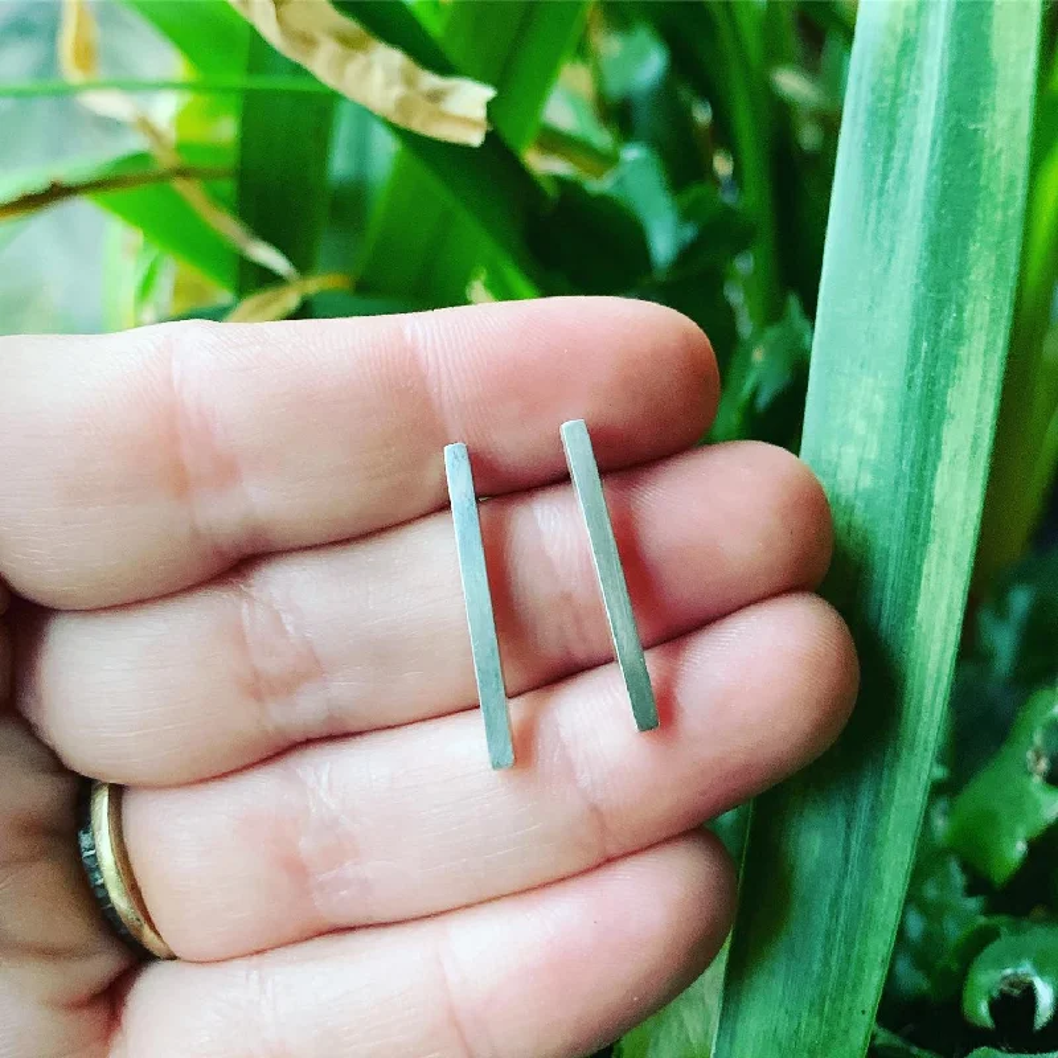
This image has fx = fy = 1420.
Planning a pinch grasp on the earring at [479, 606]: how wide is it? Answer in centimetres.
0.2 cm.
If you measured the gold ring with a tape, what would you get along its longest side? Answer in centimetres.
1.9 cm.
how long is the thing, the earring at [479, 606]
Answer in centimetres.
2.9 cm.
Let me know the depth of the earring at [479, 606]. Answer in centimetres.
12.6 cm.
